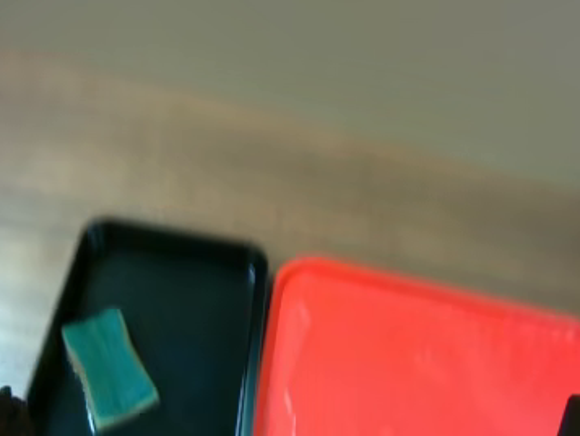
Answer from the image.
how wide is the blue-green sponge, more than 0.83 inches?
yep

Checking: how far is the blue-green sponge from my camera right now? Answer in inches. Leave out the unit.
17.7

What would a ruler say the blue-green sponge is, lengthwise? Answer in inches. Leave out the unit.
3.8

